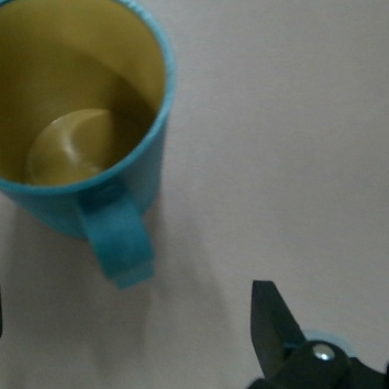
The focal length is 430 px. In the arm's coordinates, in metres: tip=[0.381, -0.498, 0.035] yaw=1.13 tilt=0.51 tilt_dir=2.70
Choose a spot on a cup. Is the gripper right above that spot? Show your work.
Cup: at (56, 96)
Spot straight below the gripper: (132, 311)
Error right in the image ≈ -0.039 m
Error up in the image ≈ 0.106 m
Image right, in the arm's axes = (cos(yaw), sin(yaw)) = (cos(1.13), sin(1.13)) = (0.427, 0.904)
Image up, in the arm's axes = (-sin(yaw), cos(yaw)) = (-0.904, 0.427)
Move = error right × image right + error up × image up = -0.039 × (0.427, 0.904) + 0.106 × (-0.904, 0.427) = (-0.112, 0.010) m
Goal = tip + move = (0.381, -0.498) + (-0.112, 0.010) = (0.269, -0.488) m
Distance to move = √((-0.112)² + 0.010²) = 0.112 m
Lined up (within 0.02 m)? 0.112 ≥ 0.02, so no
